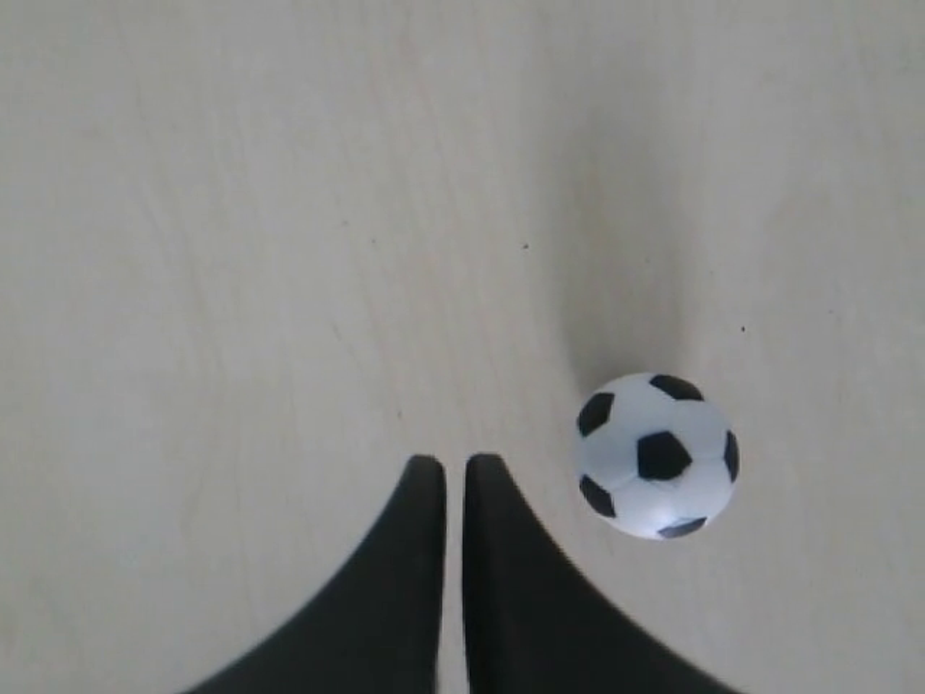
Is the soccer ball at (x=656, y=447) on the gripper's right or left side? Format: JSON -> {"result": "right"}
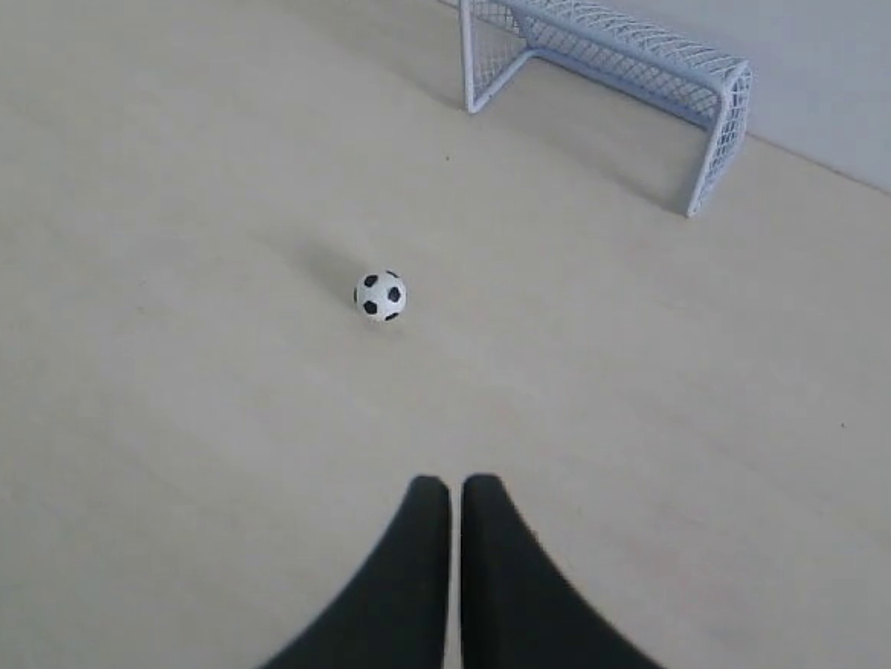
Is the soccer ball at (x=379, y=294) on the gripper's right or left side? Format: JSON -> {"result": "left"}
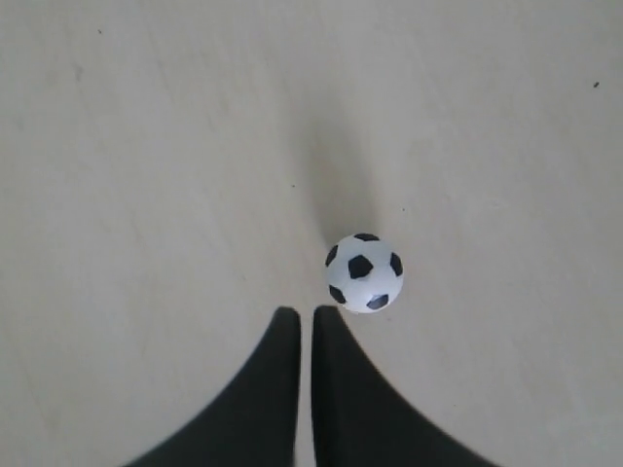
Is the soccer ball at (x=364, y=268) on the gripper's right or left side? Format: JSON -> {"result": "right"}
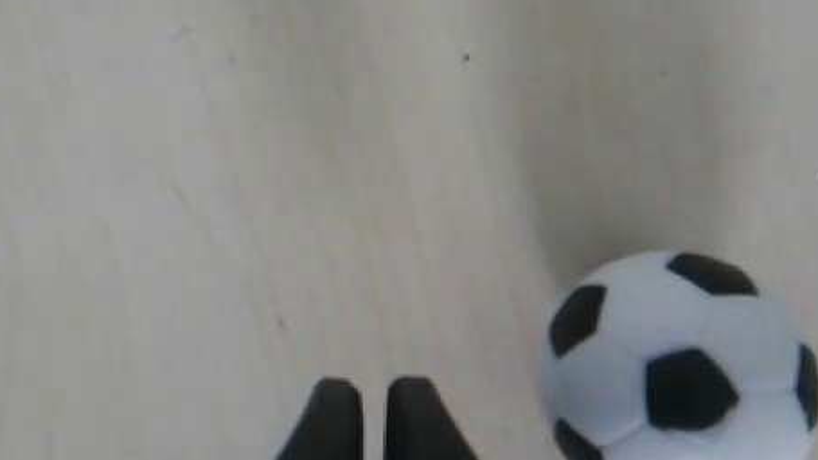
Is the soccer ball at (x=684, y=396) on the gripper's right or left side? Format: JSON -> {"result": "right"}
